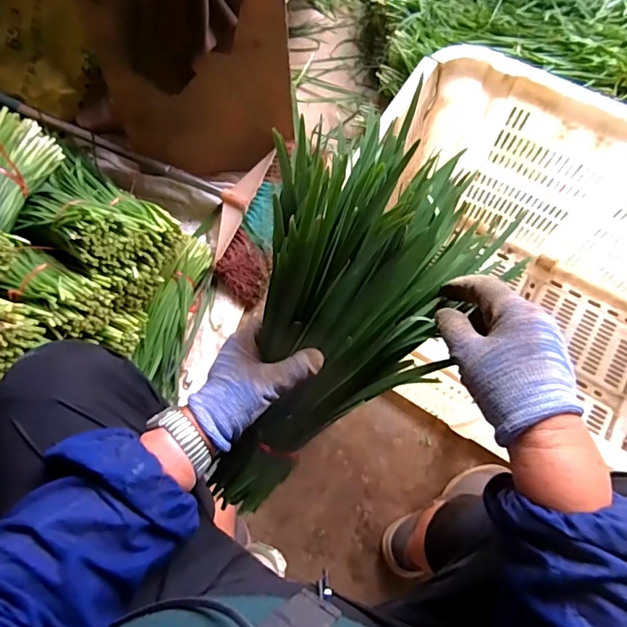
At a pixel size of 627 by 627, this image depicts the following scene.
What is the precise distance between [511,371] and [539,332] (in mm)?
35

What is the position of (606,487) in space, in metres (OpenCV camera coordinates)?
(0.191, 0.113, 0.320)

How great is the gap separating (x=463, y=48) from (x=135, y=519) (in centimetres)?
78.1

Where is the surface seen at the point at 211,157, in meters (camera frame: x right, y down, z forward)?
(-0.228, -0.346, 1.006)

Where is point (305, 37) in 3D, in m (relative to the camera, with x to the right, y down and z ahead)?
(-0.021, -0.727, 1.189)

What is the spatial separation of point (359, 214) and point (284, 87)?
64.3cm

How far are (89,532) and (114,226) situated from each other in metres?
0.449

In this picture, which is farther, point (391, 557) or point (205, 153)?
point (205, 153)

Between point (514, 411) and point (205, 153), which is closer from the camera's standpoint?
point (514, 411)

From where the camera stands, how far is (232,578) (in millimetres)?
453

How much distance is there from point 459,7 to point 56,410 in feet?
3.809

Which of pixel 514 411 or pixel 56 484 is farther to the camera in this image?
pixel 56 484

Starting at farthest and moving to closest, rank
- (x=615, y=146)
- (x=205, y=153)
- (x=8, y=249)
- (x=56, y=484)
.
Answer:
(x=205, y=153) > (x=615, y=146) > (x=8, y=249) > (x=56, y=484)

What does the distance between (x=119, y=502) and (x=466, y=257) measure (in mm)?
352

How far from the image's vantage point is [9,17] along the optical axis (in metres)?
0.917

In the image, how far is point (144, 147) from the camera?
96.5 cm

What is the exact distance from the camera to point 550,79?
27.10 inches

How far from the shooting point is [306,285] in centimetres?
38.3

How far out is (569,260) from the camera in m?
0.943

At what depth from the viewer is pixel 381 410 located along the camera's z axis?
87.3 centimetres

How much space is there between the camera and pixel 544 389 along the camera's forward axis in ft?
1.059

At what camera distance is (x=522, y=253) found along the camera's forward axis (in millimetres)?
981

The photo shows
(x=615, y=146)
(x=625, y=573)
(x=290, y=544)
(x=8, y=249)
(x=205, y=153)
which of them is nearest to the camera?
(x=625, y=573)
